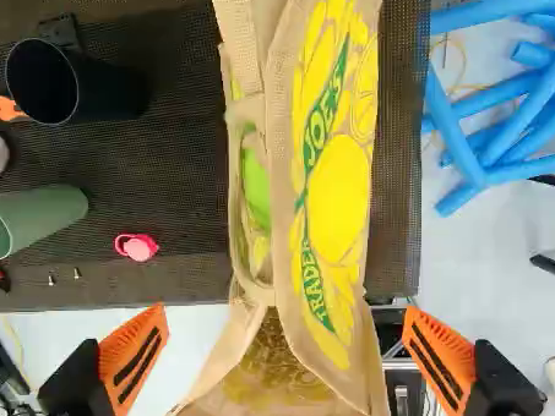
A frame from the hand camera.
**Which is the more faraway one, pixel [308, 175] or pixel [288, 289]?
(A) pixel [308, 175] (B) pixel [288, 289]**
(A) pixel [308, 175]

**Depth to pixel [488, 115], please.
(A) 70.0 centimetres (B) 48.9 centimetres (C) 100.4 centimetres**
(C) 100.4 centimetres

**Measure how far pixel [533, 362] and pixel [288, 289] are from each other.
(A) 164.9 centimetres (B) 310.4 centimetres**
(A) 164.9 centimetres

**Guess how far pixel [169, 109] is from the lens.
(A) 24.5 centimetres (B) 49.9 centimetres (C) 34.9 centimetres**
(B) 49.9 centimetres

